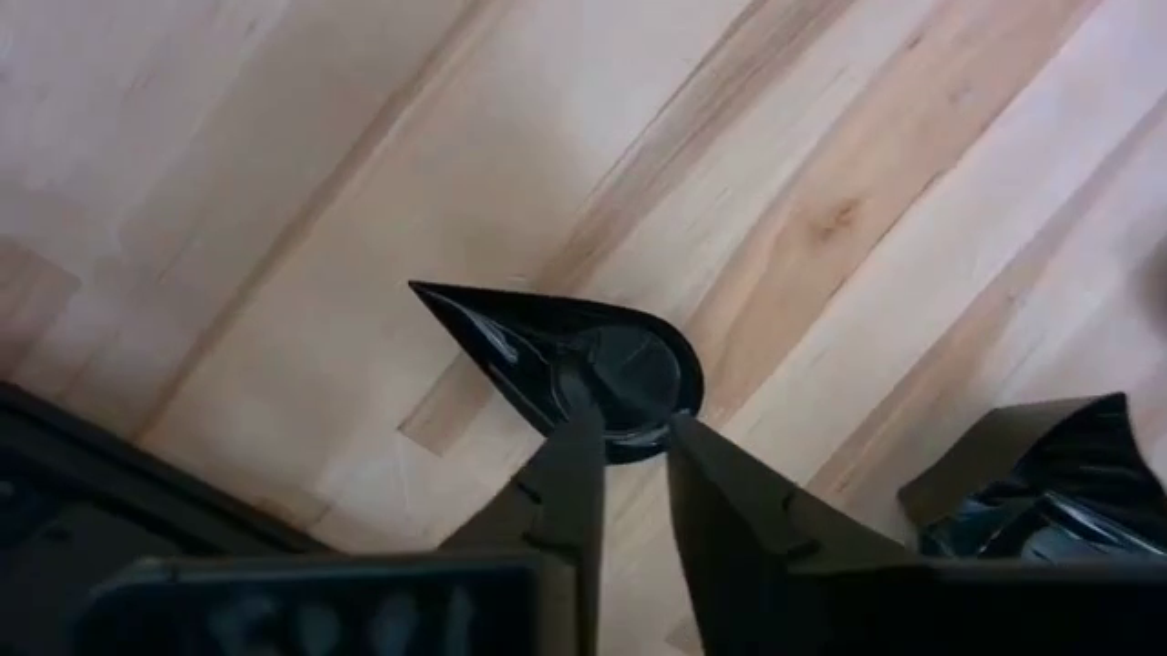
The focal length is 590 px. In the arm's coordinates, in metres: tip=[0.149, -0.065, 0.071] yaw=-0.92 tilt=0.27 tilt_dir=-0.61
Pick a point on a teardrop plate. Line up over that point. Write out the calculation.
Teardrop plate: at (546, 347)
Where the gripper would land: (566, 343)
Gap right in the picture ≈ -0.006 m
Gap up in the picture ≈ -0.001 m
Picture right, in the arm's axes = (cos(yaw), sin(yaw)) = (cos(-0.92), sin(-0.92)) = (0.606, -0.796)
Picture up, in the arm's axes = (-sin(yaw), cos(yaw)) = (0.796, 0.606)
Move = gap right × picture right + gap up × picture up = -0.006 × (0.606, -0.796) + (-0.001) × (0.796, 0.606) = (-0.004, 0.004) m
Target = tip + move = (0.149, -0.065) + (-0.004, 0.004) = (0.145, -0.061) m
Length of the move = √((-0.004)² + 0.004²) = 0.006 m
Lined up before the move (within 0.02 m)? 0.006 < 0.02, so yes
